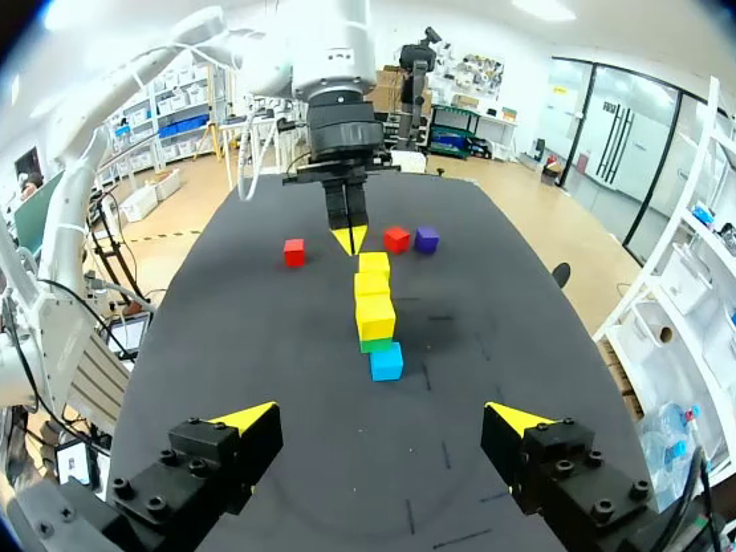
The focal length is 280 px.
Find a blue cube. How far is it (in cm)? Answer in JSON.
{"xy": [387, 364], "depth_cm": 28.0}
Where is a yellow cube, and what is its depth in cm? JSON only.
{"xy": [375, 312], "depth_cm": 24.5}
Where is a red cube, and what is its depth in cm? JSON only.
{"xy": [397, 238], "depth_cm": 44.0}
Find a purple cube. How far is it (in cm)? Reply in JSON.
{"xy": [426, 235], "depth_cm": 45.2}
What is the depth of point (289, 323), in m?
0.336
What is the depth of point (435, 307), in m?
0.384
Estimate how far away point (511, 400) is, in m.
0.294
